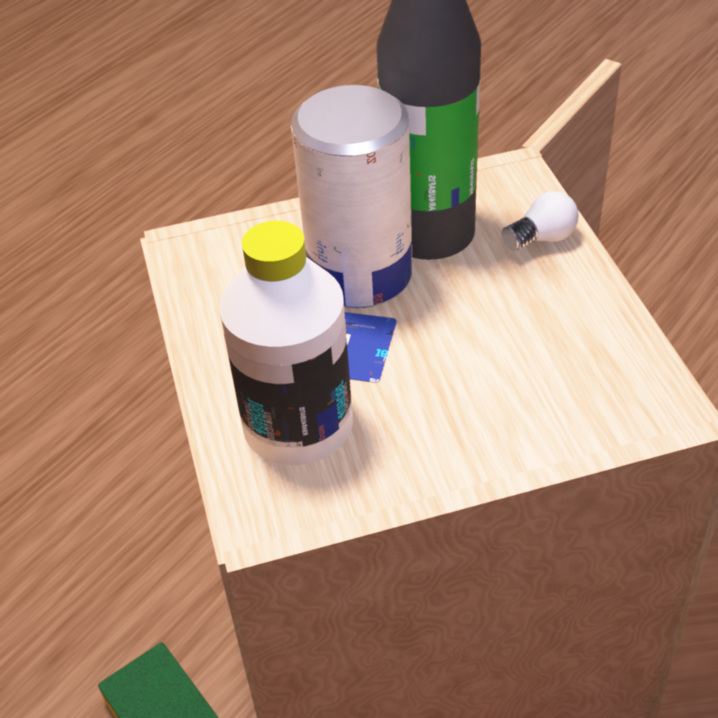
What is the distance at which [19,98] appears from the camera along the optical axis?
1.797 metres

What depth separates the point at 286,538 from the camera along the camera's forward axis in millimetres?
574

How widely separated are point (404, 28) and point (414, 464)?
0.239m

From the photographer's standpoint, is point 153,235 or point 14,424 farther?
point 14,424

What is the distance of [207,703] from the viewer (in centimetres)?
101.8

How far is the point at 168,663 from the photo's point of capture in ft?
3.440

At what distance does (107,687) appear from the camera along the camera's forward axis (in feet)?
3.393

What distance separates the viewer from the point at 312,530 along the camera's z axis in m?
0.576

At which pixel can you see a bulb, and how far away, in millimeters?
[543, 221], 702 millimeters

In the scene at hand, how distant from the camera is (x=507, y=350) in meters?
0.659

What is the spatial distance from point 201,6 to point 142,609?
121.7cm

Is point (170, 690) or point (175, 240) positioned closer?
point (175, 240)

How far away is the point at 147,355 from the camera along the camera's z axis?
1380 mm

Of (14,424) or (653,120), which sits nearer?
(14,424)

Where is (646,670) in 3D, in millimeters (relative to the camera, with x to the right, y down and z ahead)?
(202, 220, 786)

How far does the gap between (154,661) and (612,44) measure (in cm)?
126.2

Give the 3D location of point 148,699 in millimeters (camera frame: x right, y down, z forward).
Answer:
(-192, 312, 1024)

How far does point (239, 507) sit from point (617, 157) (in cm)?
117.0
